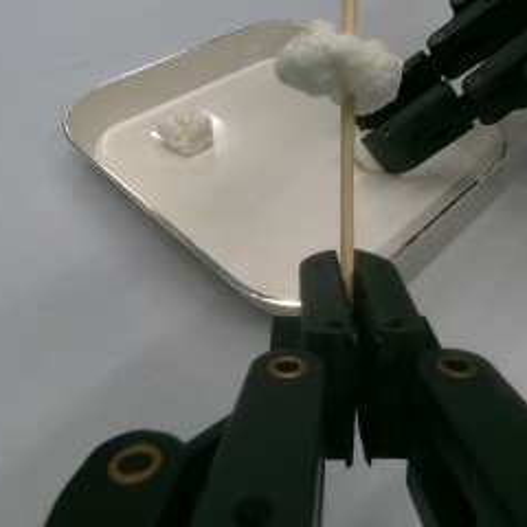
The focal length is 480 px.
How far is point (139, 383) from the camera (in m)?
0.14
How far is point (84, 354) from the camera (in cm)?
14.9
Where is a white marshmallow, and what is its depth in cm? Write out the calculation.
Pixel: (183, 126)
Edges: (159, 132), (211, 132)
Size in pixels = 211 - 159 = 52 px
Physical size ≈ 2.2 cm
Depth = focal length * physical size / size in pixels = 480 * 2.2 / 52 = 20.3 cm
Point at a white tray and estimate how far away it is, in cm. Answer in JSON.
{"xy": [242, 200], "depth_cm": 19.4}
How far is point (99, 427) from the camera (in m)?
0.14
